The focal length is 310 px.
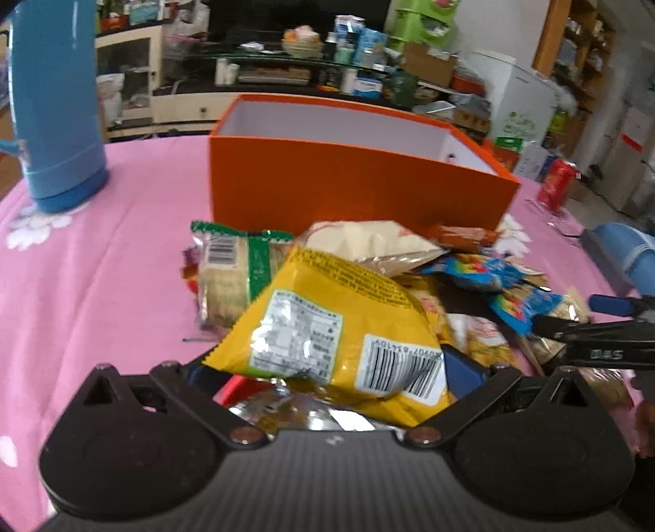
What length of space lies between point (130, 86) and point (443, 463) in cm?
197.6

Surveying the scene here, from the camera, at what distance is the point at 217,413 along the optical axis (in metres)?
0.07

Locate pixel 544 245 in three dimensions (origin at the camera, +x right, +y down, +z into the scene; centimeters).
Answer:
(32.7, -4.1, 40.2)

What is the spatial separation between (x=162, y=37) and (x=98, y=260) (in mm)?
1590

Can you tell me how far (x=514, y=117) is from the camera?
159.7 centimetres

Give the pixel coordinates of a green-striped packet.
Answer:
(233, 274)

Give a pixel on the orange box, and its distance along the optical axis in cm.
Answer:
[348,184], 24.0 cm

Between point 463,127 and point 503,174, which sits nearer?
point 503,174

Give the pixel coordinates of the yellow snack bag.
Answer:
[340,327]

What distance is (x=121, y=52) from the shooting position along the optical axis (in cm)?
102.5

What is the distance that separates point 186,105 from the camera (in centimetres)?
123.5

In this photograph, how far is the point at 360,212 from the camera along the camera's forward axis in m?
0.26

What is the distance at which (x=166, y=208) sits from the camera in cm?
29.3

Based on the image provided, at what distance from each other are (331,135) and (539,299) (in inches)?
12.30

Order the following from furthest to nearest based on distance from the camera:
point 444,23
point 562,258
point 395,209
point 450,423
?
point 444,23 > point 562,258 > point 395,209 > point 450,423

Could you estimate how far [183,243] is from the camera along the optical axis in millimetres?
259

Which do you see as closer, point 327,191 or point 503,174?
point 327,191

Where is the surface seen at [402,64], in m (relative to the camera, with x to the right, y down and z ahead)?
(0.383, -1.229, 1.483)

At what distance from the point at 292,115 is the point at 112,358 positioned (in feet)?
1.08

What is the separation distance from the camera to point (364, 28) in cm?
127.4
